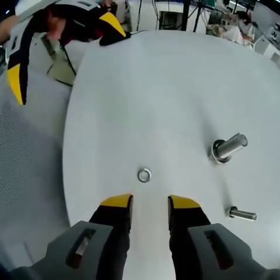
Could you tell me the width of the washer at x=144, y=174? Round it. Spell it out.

Two centimetres

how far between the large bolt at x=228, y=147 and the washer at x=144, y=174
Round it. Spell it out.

Eleven centimetres

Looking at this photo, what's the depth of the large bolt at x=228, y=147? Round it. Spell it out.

Twelve centimetres

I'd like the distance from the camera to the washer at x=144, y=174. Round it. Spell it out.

Sixteen centimetres

